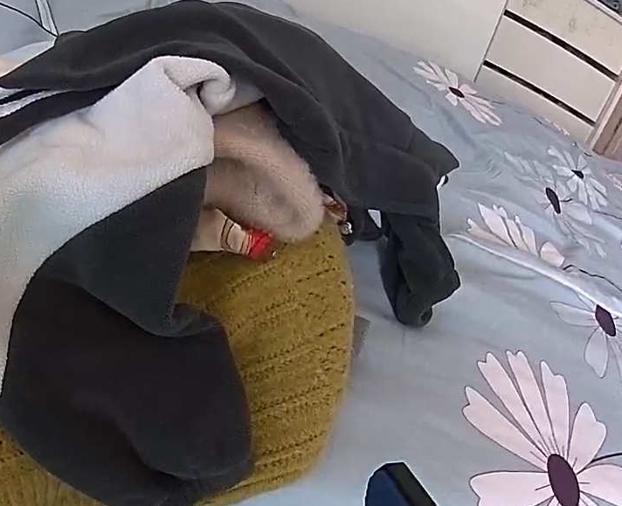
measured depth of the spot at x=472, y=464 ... 36.9 centimeters
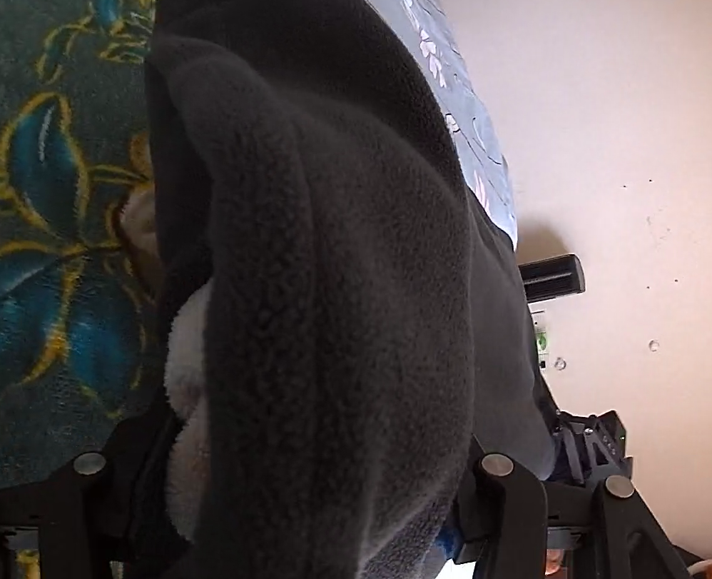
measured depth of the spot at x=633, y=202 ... 160.1 centimeters
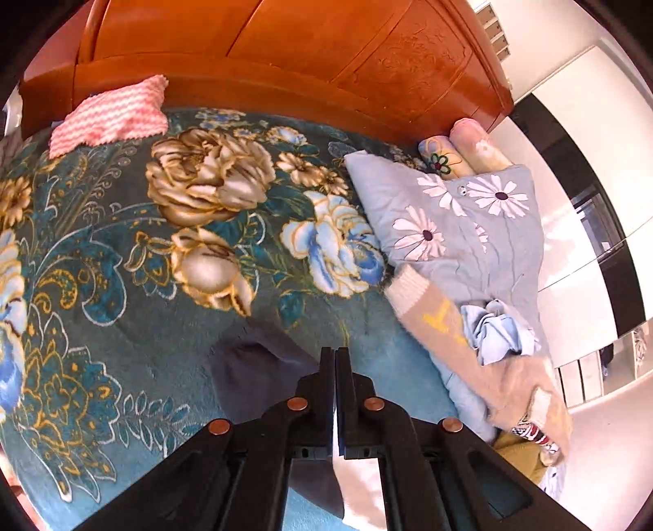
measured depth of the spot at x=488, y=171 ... 71.4 centimeters
